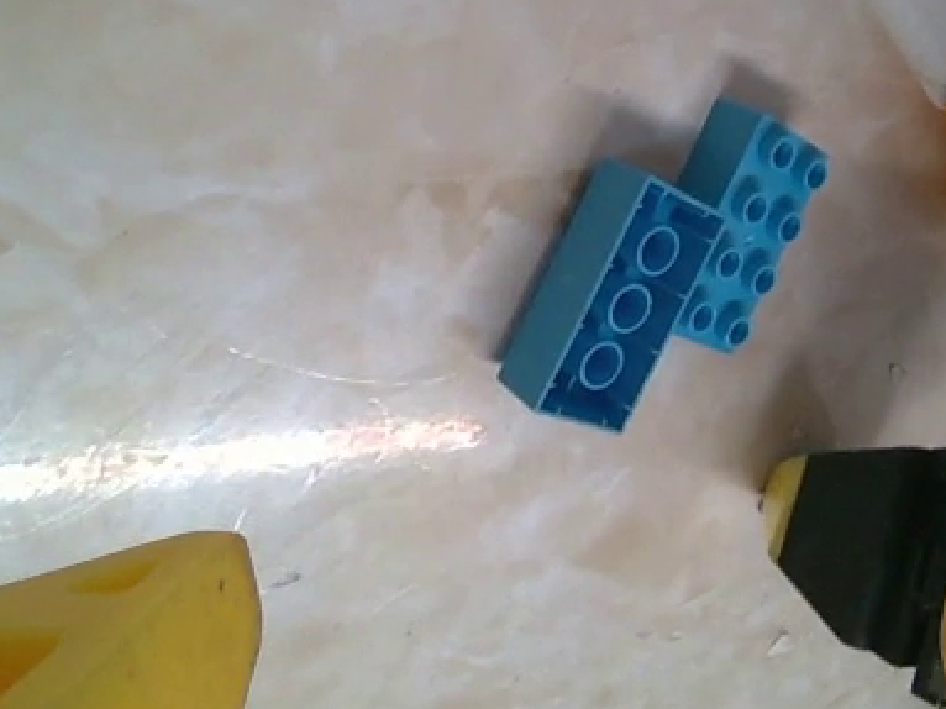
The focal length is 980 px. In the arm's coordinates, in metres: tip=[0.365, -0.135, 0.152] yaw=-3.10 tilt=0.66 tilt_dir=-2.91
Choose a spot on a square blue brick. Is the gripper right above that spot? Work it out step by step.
Square blue brick: pixel (638, 243)
Going straight down, the gripper lands at: (196, 219)
Gap right in the picture ≈ 0.095 m
Gap up in the picture ≈ -0.018 m
Picture right, in the arm's axes = (cos(yaw), sin(yaw)) = (cos(-3.10), sin(-3.10)) = (-0.999, -0.042)
Picture up, in the arm's axes = (-sin(yaw), cos(yaw)) = (0.042, -0.999)
Move = gap right × picture right + gap up × picture up = 0.095 × (-0.999, -0.042) + (-0.018) × (0.042, -0.999) = (-0.096, 0.014) m
Target = tip + move = (0.365, -0.135) + (-0.096, 0.014) = (0.269, -0.121) m
Length of the move = √((-0.096)² + 0.014²) = 0.097 m
Lined up (within 0.02 m)? 0.097 ≥ 0.02, so no
